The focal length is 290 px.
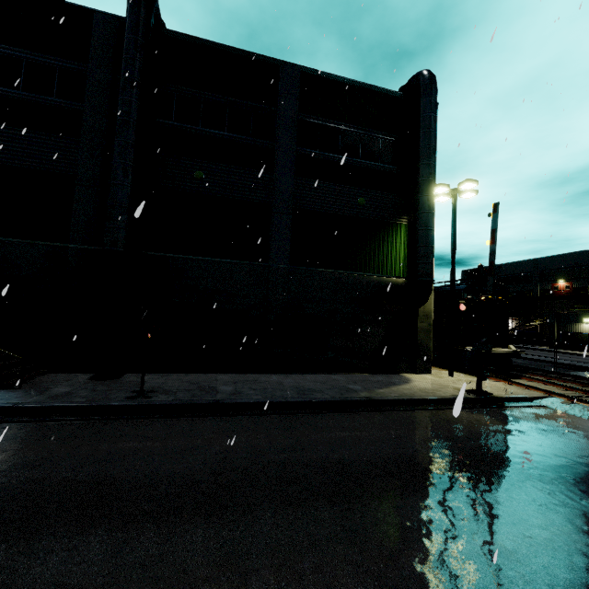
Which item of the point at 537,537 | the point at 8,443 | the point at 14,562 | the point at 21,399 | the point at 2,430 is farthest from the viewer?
the point at 21,399

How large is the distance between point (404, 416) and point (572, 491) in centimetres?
415

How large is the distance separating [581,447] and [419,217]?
1049cm

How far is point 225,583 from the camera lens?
3.24 metres

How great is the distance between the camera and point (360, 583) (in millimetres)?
3332

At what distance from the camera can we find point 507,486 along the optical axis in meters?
5.52

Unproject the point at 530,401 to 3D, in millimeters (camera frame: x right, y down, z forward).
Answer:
(9318, 4232, 11625)

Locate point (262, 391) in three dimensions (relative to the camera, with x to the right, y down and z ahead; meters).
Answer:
(-1.10, 3.37, 10.23)

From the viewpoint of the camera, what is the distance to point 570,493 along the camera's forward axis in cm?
539

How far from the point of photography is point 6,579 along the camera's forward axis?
314 centimetres

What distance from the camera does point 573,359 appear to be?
30.3 m

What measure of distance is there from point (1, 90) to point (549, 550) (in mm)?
20243

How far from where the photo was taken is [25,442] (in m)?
6.20

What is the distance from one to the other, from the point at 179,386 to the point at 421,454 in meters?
7.85

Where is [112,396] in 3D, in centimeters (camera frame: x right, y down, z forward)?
(-542, 303, 879)

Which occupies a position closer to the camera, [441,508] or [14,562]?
[14,562]

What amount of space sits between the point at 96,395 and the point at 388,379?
11299mm

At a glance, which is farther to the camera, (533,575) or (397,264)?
(397,264)

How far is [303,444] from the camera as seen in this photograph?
6.85 m

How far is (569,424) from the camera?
30.6ft

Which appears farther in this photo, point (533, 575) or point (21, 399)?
point (21, 399)

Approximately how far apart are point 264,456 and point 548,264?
6208cm

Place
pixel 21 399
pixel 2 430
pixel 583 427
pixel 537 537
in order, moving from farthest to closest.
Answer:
pixel 583 427
pixel 21 399
pixel 2 430
pixel 537 537
